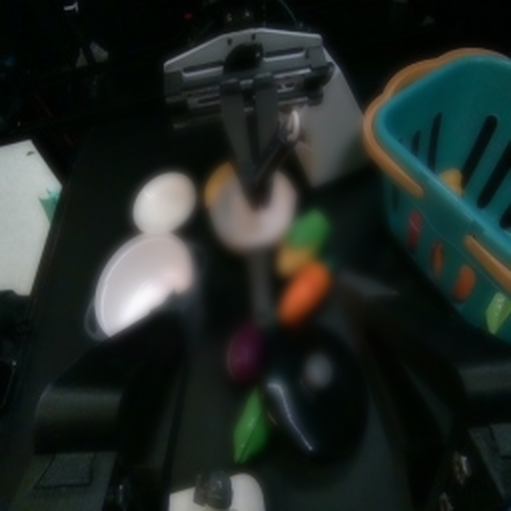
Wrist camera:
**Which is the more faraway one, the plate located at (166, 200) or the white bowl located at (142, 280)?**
The plate

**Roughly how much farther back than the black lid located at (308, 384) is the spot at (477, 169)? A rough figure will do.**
10 cm

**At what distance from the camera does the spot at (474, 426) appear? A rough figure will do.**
7 cm

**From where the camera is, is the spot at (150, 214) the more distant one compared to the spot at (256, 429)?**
Yep

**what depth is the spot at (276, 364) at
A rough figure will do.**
32 cm

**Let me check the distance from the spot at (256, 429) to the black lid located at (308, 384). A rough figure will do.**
6 cm

